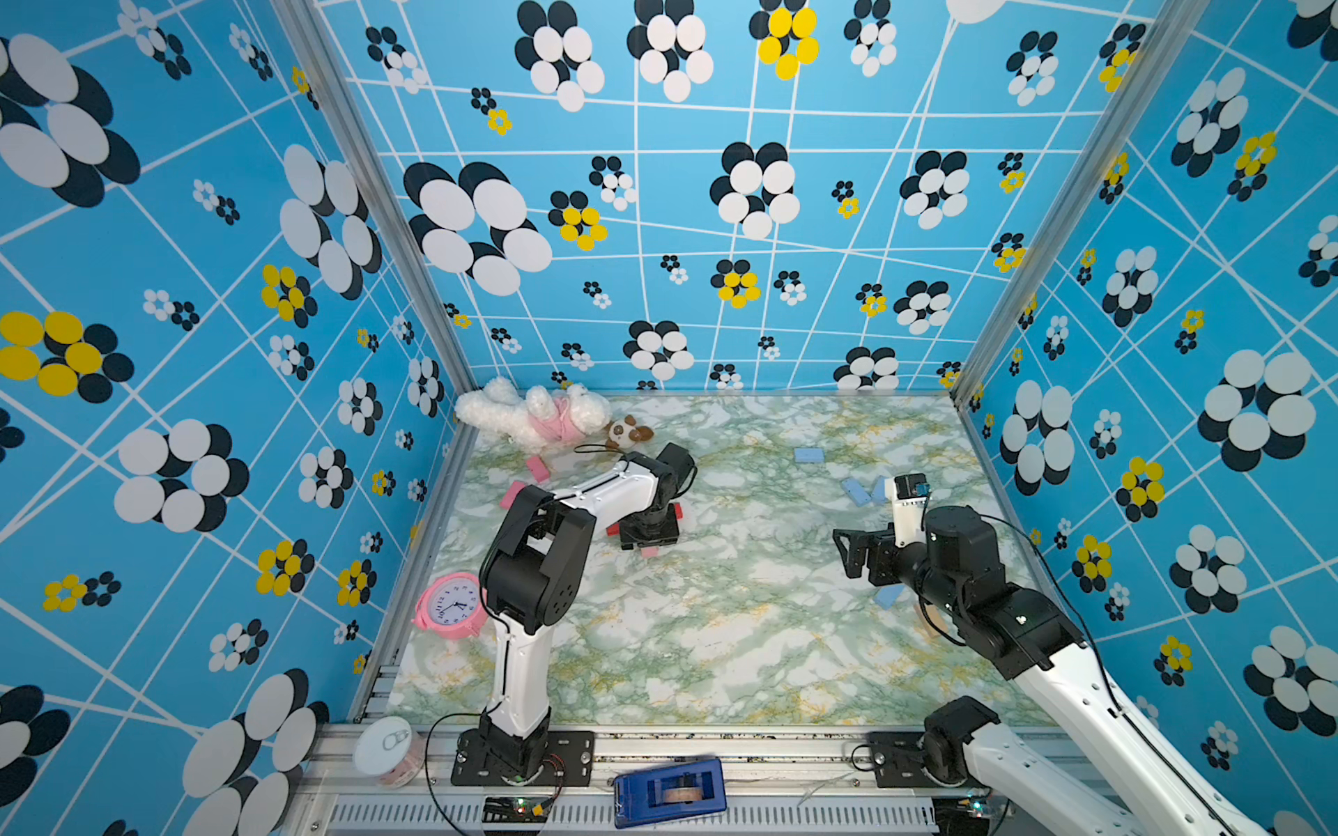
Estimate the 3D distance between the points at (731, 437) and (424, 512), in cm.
67.5
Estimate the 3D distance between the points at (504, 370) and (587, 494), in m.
0.729
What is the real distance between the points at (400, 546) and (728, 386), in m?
0.788
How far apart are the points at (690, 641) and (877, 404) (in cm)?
70.1
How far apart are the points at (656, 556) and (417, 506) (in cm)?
51.6
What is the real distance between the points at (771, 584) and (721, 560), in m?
0.100
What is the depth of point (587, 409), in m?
1.050
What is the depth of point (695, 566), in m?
0.952
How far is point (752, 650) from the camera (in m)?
0.856
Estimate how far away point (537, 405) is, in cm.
99.6
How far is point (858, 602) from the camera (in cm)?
90.4
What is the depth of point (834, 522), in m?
1.008
